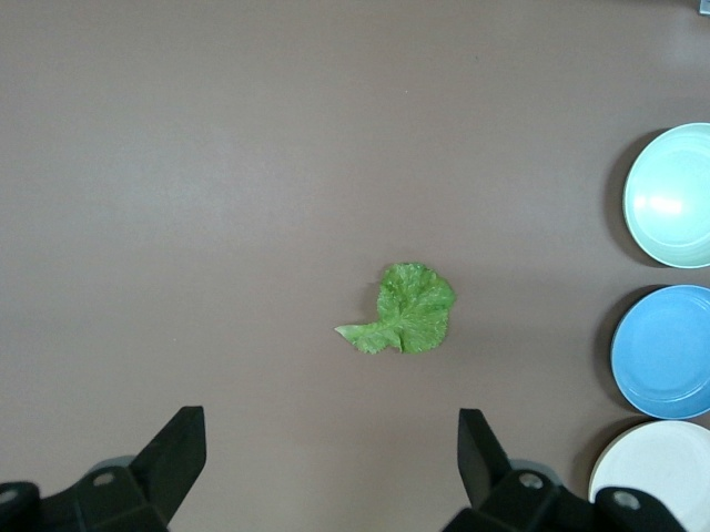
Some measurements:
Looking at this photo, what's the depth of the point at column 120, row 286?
0.599m
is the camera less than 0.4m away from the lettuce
No
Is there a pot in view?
No
